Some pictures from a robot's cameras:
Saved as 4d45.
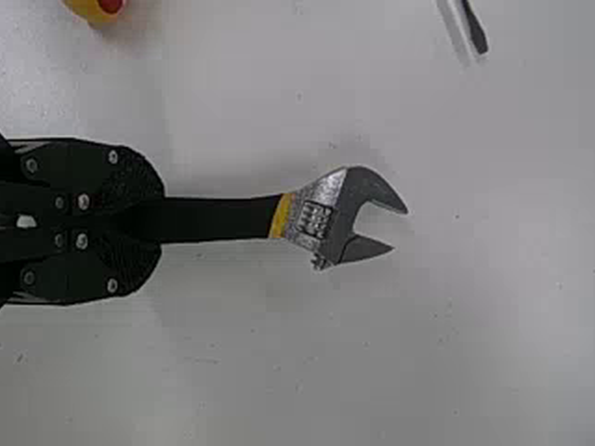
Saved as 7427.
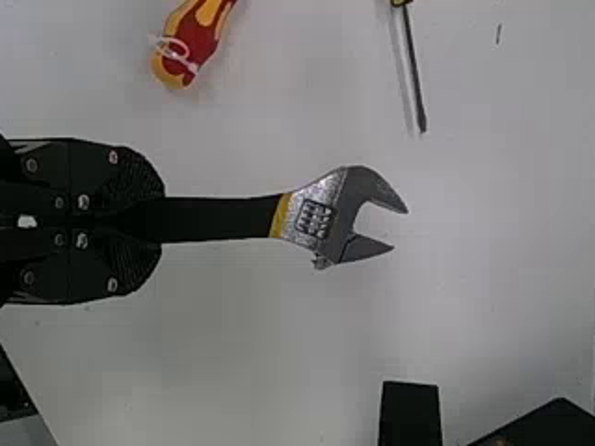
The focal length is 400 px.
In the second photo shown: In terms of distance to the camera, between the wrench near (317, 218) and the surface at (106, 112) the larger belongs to the surface at (106, 112).
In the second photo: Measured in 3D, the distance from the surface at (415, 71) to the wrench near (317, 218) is 0.201 metres.
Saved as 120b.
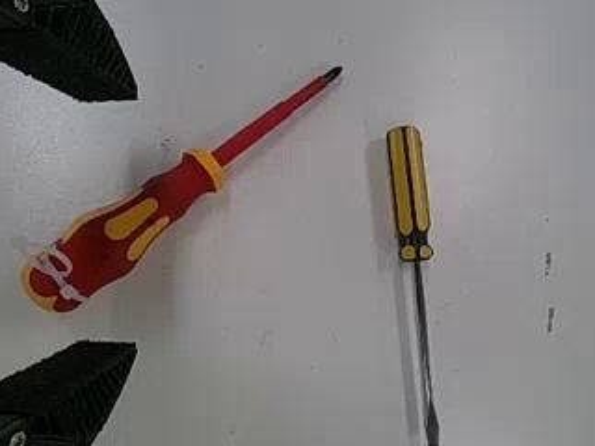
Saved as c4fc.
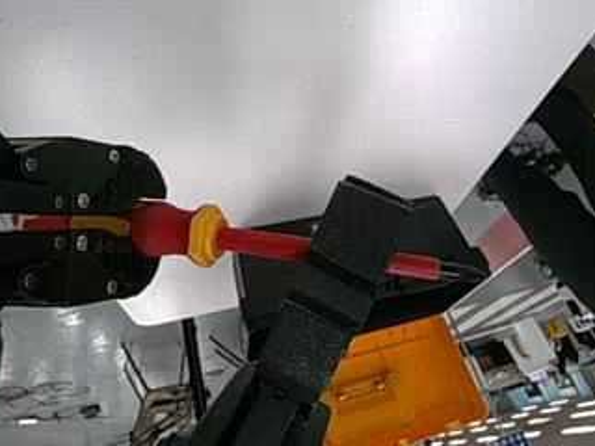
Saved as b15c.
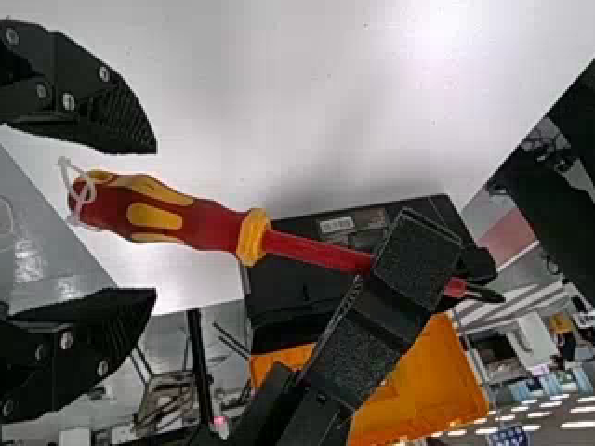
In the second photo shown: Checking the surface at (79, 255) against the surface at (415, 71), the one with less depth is the surface at (79, 255).
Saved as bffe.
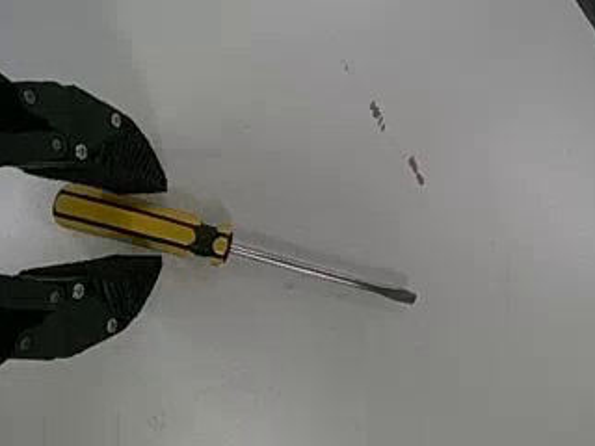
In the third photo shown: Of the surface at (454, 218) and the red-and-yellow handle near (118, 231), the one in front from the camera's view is the red-and-yellow handle near (118, 231).
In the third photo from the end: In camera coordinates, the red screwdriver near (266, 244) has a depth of 0.162 metres.
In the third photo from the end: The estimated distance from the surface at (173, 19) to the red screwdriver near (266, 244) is 0.204 metres.
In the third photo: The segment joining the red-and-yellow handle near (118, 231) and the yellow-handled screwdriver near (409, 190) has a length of 0.153 metres.
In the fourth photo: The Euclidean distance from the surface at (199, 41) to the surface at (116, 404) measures 4.047 metres.
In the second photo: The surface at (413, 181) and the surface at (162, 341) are 0.254 metres apart.
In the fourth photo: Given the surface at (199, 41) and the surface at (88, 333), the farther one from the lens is the surface at (88, 333).
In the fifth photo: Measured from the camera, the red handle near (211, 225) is 0.168 metres away.
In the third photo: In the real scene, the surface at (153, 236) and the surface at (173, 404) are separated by 0.083 metres, point to point.
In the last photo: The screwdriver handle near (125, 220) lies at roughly 0.168 metres from the camera.
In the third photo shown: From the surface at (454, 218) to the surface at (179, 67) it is 0.187 metres.
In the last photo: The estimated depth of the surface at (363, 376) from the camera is 0.213 metres.
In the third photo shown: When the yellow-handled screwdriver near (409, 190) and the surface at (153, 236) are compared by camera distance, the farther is the yellow-handled screwdriver near (409, 190).
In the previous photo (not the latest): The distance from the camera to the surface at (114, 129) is 0.155 metres.
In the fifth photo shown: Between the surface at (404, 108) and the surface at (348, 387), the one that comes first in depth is the surface at (348, 387).
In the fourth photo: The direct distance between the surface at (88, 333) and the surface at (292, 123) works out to 2.411 metres.
